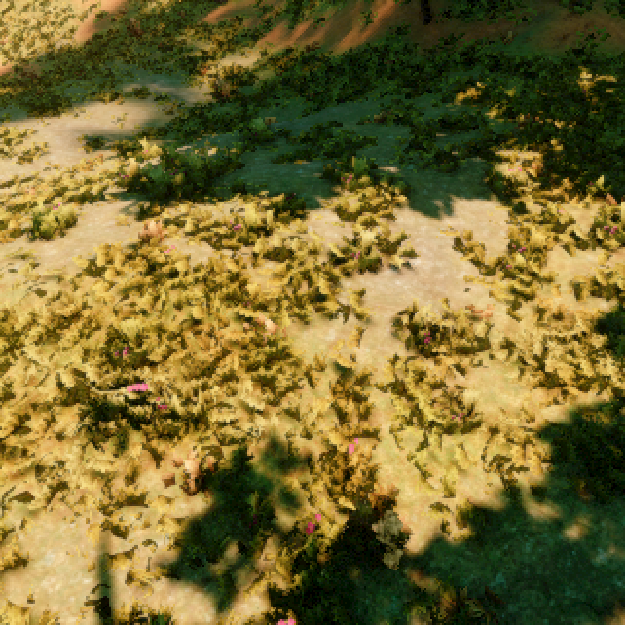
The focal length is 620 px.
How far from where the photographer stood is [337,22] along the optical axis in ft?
67.8

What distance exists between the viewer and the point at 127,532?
5909 millimetres

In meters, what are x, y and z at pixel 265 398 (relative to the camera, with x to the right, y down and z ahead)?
(-0.49, 0.84, 6.73)

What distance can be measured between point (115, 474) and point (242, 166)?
5957 millimetres

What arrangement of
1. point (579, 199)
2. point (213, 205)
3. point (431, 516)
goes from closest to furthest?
1. point (431, 516)
2. point (213, 205)
3. point (579, 199)

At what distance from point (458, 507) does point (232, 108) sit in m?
15.6

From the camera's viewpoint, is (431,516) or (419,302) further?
(419,302)

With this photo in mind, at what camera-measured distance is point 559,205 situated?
32.8ft

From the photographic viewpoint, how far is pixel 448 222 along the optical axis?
9.36 m

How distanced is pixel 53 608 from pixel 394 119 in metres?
11.3

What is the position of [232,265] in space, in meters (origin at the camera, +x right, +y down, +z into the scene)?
(-0.97, -0.61, 7.56)

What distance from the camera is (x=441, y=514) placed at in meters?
6.28

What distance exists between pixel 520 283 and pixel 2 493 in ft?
21.5

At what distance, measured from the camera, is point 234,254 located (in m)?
7.89

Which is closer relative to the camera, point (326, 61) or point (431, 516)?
point (431, 516)

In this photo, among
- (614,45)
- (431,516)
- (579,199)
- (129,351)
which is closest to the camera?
(431,516)

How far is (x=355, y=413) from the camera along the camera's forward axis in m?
6.82

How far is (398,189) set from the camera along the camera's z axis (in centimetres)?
932

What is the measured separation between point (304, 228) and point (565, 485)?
4238 millimetres

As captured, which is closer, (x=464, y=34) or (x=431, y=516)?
(x=431, y=516)

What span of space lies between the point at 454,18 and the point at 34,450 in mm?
16424

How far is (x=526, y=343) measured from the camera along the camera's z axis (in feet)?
25.1

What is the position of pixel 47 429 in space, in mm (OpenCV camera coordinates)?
(-2622, 1102, 6401)
